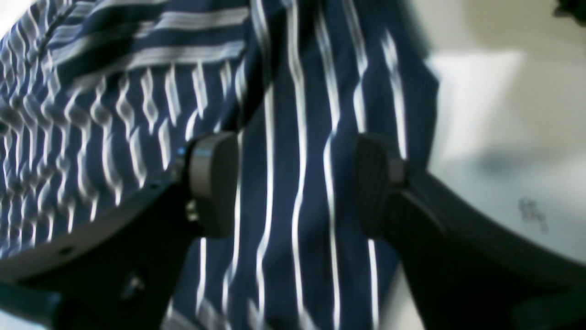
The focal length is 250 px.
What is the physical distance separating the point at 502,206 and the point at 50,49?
0.45 meters

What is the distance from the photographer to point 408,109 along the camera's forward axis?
18.6 cm

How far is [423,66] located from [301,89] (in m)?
0.09

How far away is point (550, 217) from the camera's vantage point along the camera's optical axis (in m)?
0.16

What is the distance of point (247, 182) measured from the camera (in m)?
0.21

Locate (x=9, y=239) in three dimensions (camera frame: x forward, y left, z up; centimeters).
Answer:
(27.1, 31.4, -8.2)

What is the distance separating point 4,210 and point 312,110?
36.0 centimetres

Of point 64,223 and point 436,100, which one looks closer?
point 436,100

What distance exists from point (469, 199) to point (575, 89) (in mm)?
100

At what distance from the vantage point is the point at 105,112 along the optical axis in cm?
24.9

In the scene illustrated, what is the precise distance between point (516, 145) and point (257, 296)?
218mm

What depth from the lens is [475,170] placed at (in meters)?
0.17

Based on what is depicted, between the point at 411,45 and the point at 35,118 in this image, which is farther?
the point at 35,118

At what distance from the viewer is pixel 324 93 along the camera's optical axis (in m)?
0.20

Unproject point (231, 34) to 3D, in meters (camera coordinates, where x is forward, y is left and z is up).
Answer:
(0.222, 0.055, 0.116)

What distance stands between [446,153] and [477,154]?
20 millimetres

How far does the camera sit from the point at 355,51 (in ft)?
0.65

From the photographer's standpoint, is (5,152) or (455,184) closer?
(455,184)

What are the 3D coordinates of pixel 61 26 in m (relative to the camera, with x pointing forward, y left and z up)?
(0.269, 0.252, 0.151)

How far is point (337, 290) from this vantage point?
0.19 meters

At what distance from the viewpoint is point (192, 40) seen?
22.9 centimetres
